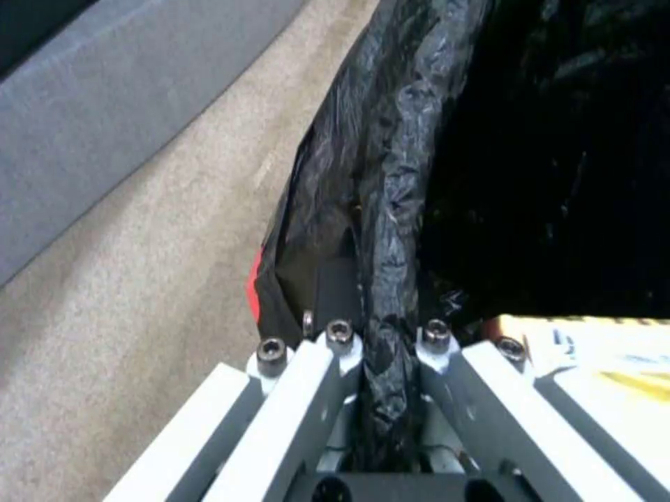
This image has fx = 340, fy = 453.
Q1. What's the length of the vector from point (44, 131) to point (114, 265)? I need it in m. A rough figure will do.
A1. Straight line: 0.15 metres.

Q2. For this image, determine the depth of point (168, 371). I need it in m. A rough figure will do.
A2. Somewhere near 0.42 metres.

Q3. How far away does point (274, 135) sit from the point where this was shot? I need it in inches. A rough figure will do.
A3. 24 inches, roughly.

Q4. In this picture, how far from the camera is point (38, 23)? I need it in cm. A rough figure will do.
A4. It's about 36 centimetres away.

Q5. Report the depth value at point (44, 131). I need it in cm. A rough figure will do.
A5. Roughly 40 centimetres.

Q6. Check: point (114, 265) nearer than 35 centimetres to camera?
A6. no

